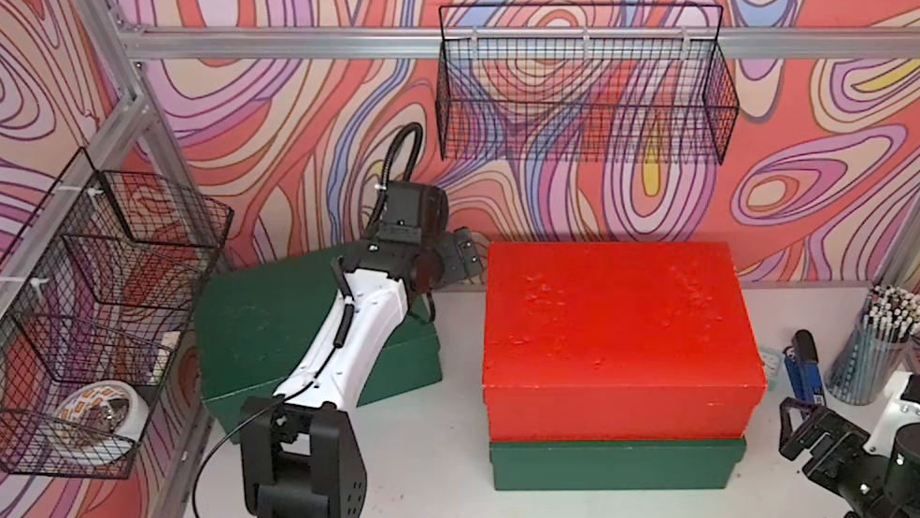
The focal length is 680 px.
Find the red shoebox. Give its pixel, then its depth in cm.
(577, 346), 83.0 cm
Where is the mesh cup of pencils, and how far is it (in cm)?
(869, 363), 100.4 cm
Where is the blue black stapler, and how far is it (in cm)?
(801, 362), 107.6 cm
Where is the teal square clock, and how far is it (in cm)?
(774, 371), 107.9 cm
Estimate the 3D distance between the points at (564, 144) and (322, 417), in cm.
66.4
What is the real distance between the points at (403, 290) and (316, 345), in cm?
12.1
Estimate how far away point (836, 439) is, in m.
0.67
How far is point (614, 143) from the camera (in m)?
1.06
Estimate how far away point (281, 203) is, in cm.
112.5
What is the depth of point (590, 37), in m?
0.88
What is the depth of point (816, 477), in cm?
68.0
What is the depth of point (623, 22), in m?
0.92
